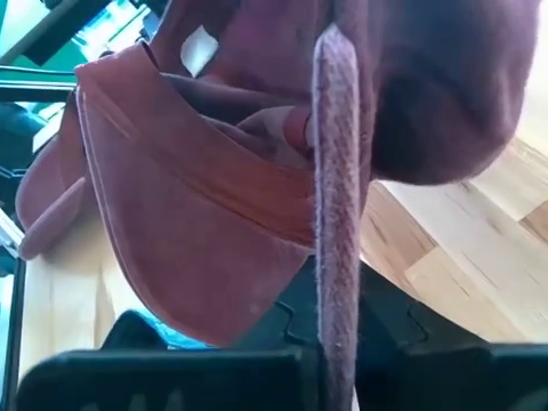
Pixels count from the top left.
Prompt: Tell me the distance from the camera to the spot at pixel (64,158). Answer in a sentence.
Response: From the viewpoint of this photo, the spot at pixel (64,158) is 20.2 inches away.

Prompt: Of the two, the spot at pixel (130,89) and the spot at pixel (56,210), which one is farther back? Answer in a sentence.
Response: Looking at the spot at pixel (130,89) and the spot at pixel (56,210), the one further back is the spot at pixel (56,210).

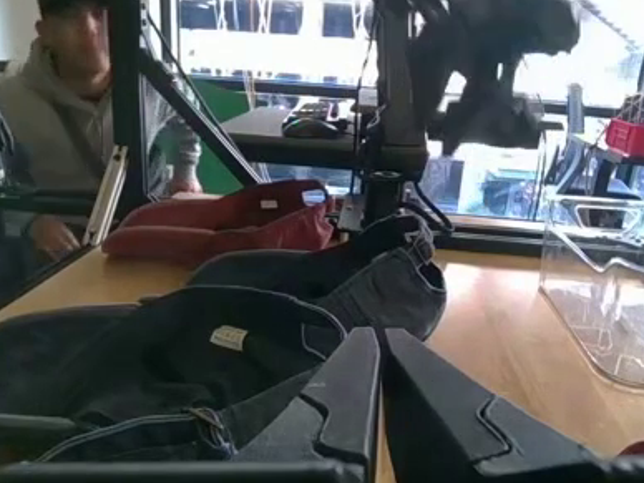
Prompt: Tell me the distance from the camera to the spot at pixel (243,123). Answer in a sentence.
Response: From the viewpoint of this photo, the spot at pixel (243,123) is 53.4 inches away.

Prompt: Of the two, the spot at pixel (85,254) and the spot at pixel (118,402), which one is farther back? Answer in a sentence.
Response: Looking at the spot at pixel (85,254) and the spot at pixel (118,402), the one further back is the spot at pixel (85,254).

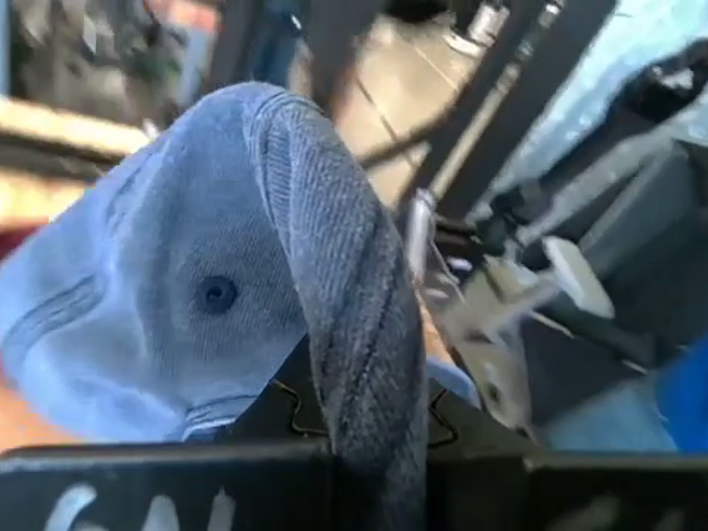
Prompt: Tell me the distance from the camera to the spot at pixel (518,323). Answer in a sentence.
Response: From the viewpoint of this photo, the spot at pixel (518,323) is 57.3 inches away.

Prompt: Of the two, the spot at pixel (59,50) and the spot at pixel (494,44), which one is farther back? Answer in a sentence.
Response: Looking at the spot at pixel (59,50) and the spot at pixel (494,44), the one further back is the spot at pixel (59,50).

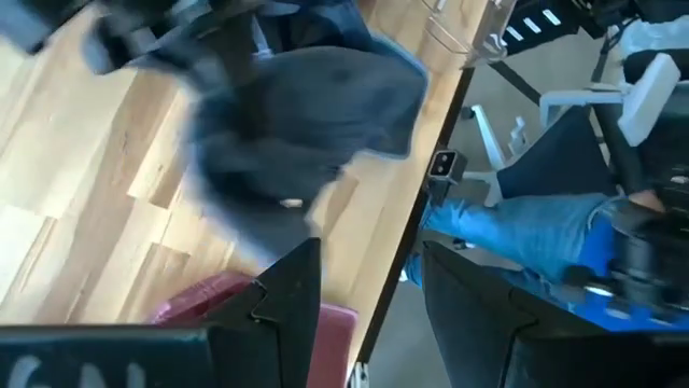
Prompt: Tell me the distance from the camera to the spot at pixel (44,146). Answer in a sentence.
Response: From the viewpoint of this photo, the spot at pixel (44,146) is 13.7 inches away.

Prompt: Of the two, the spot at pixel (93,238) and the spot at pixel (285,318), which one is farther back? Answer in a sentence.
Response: Looking at the spot at pixel (93,238) and the spot at pixel (285,318), the one further back is the spot at pixel (93,238).

